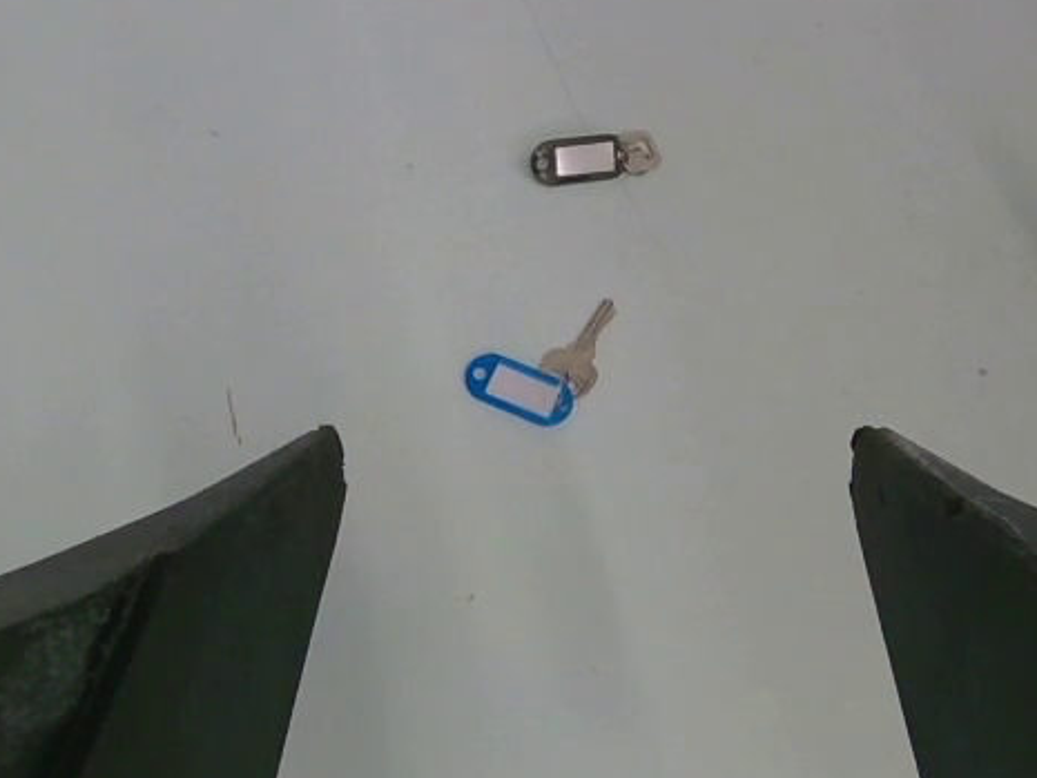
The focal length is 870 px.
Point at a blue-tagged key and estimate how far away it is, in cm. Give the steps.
Pixel: (502, 384)
Edges: (467, 368), (572, 410)
Size in pixels = √((572 − 467)² + (410 − 368)²) = 113 px
Physical size ≈ 4.9 cm
Distance from the camera = focal length × physical size ÷ size in pixels = 870 × 4.9 ÷ 113 = 37.7 cm
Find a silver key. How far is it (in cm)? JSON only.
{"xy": [574, 362], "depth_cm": 38.4}
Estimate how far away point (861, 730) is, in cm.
33.9
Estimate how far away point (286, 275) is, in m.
0.385
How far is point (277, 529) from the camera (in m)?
0.120
